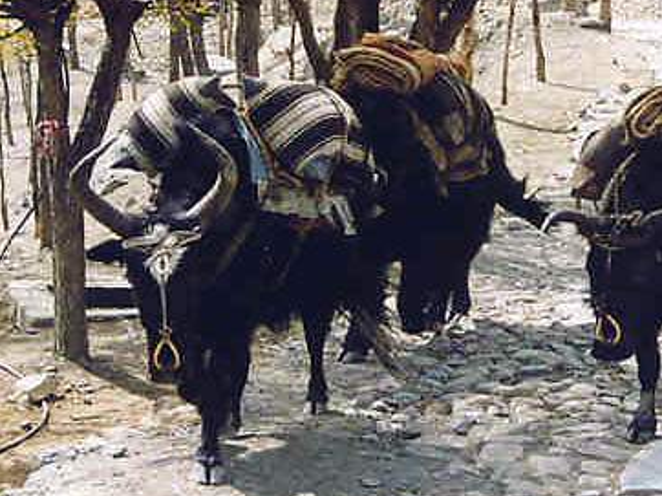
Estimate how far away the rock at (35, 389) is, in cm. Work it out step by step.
Edges: (12, 387), (57, 387)
Actual size: about 25.2 cm
Size in pixels = 57 - 12 = 45 px
Focal length: about 1310 px
Distance from the camera = focal length * actual size / size in pixels = 1310 * 25.2 / 45 = 733.6 cm
